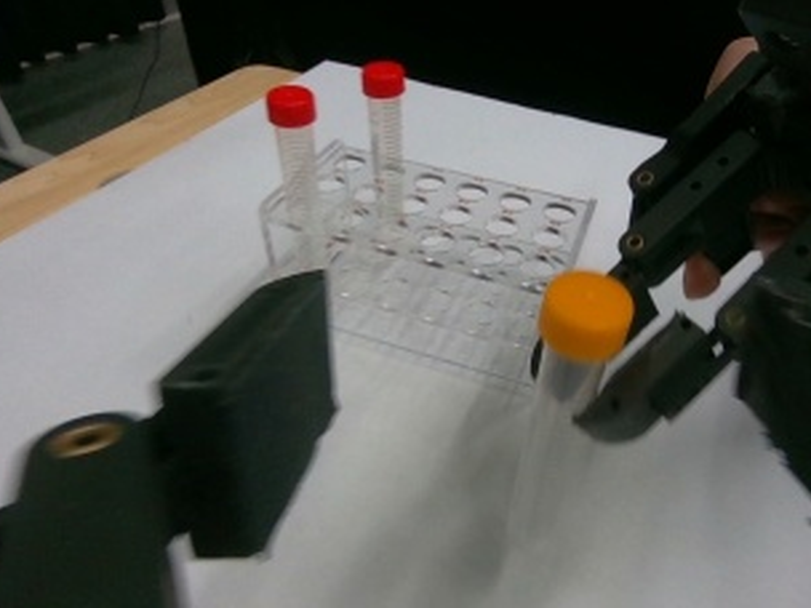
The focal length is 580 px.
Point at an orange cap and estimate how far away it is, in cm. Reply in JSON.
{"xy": [588, 302], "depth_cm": 13.2}
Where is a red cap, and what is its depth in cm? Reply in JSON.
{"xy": [292, 113], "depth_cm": 24.7}
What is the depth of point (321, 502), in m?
0.244
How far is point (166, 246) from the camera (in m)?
0.363
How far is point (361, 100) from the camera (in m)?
0.539
